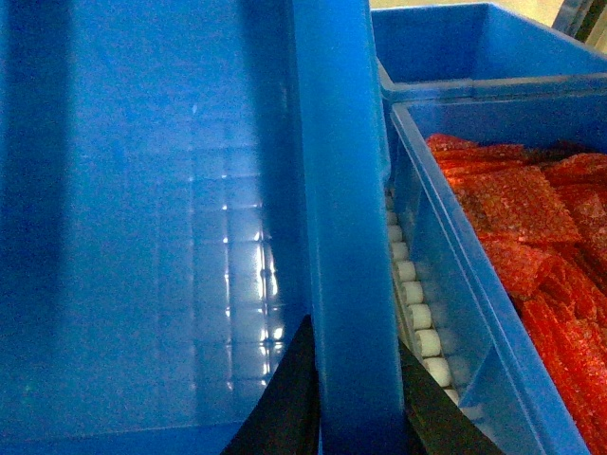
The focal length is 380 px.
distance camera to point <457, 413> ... 66 mm
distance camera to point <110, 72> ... 249 mm
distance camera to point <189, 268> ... 227 mm
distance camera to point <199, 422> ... 213 mm
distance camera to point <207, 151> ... 236 mm
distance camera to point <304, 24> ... 81 mm
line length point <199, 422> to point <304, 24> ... 211 mm
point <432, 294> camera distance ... 399 mm
